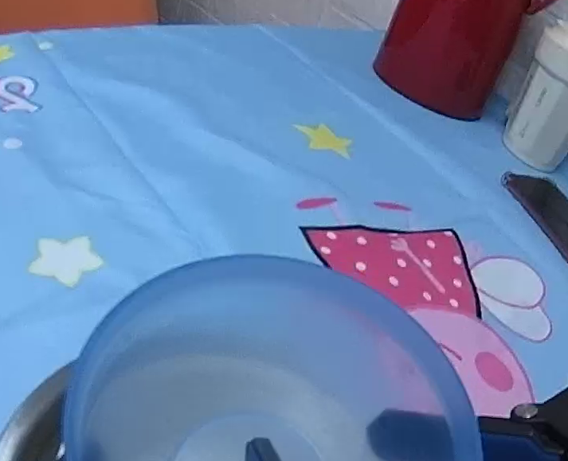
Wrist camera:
[INFO] the steel bowl at (28, 432) camera range: 167 mm
[INFO] the spot at pixel (291, 340) camera range: 161 mm
[INFO] the spot at pixel (332, 48) camera range: 662 mm
[INFO] the spot at pixel (329, 343) camera range: 161 mm
[INFO] the spot at pixel (14, 231) camera range: 295 mm
[INFO] the spot at pixel (432, 125) camera range: 581 mm
